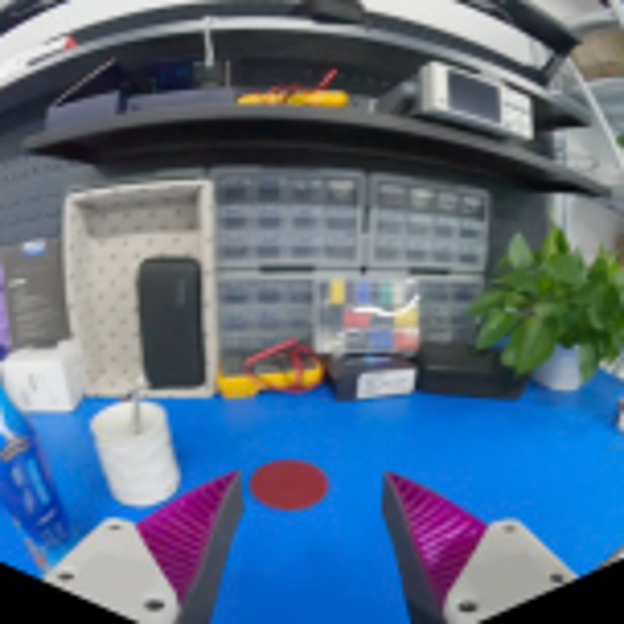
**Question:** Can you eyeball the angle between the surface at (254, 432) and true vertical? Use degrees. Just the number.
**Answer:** 90

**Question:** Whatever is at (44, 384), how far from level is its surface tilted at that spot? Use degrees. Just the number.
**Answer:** 89

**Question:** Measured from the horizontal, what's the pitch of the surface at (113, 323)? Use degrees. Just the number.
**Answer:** 87

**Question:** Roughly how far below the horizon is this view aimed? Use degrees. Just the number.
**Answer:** 14

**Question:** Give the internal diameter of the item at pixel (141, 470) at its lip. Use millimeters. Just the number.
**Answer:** 79

